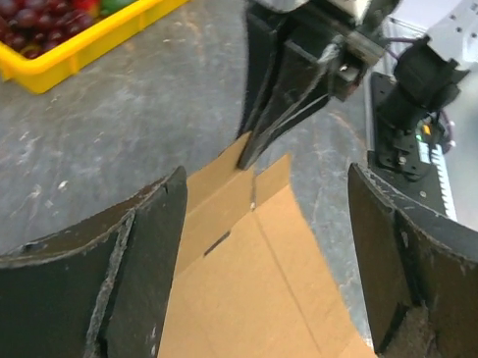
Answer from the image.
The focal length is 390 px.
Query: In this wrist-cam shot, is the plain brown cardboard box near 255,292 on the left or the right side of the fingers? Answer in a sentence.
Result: To line up with the plain brown cardboard box near 255,292, the gripper must shift left.
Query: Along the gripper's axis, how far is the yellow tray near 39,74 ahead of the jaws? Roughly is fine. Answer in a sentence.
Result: Measured along the approach axis, the fingertips are short of the yellow tray near 39,74 by 23 centimetres.
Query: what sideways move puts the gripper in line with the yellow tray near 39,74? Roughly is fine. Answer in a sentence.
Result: The side-to-side move that centers the gripper on the yellow tray near 39,74 is 24 centimetres left.
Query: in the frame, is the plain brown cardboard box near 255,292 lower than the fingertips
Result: Yes.
